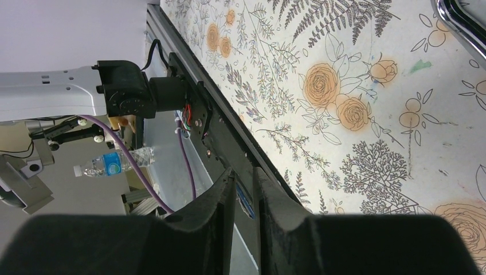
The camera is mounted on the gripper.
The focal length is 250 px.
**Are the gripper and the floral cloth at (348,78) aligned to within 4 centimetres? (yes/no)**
no

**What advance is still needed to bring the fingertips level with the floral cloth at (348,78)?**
8.6 centimetres from the fingertips.

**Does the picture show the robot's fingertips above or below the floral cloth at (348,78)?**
In the picture, the robot's fingertips are below the floral cloth at (348,78).

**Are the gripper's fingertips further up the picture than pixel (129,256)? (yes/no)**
Yes.

